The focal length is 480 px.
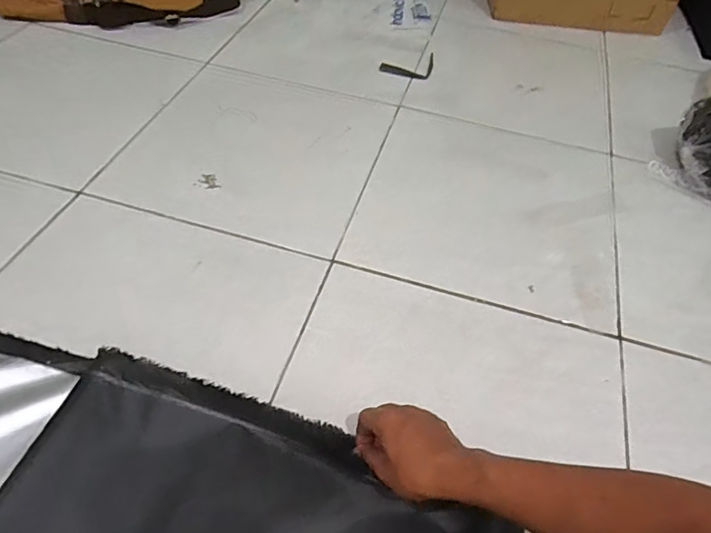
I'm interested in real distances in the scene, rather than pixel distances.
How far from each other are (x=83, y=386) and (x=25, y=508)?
0.119 metres

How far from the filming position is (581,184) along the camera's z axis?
2.624 feet

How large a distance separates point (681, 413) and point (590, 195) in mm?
375

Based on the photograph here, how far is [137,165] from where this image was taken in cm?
77.6

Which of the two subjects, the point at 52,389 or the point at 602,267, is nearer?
the point at 52,389

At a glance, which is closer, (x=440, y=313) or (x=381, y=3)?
(x=440, y=313)

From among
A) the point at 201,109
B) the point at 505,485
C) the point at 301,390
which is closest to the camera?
the point at 505,485

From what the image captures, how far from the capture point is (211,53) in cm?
99.5

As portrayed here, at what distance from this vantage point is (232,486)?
1.567ft

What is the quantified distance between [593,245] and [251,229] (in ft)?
1.697

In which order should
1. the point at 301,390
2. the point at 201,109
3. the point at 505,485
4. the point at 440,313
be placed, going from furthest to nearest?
the point at 201,109 > the point at 440,313 > the point at 301,390 > the point at 505,485

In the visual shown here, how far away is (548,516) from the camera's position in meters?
0.346

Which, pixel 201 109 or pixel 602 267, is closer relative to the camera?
pixel 602 267

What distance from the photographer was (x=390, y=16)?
3.649ft

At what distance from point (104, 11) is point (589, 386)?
1.147 metres

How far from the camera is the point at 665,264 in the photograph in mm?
709

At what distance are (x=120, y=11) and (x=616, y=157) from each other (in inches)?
41.23

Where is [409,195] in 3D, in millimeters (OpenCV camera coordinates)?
(89, -114, 773)

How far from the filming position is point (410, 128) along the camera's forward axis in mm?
856

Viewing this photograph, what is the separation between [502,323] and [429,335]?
0.337 ft

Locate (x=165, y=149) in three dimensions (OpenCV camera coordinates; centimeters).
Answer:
(-30.8, -19.1, 79.7)

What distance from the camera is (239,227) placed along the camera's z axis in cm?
71.7

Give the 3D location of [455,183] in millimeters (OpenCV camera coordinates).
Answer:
(167, -139, 792)
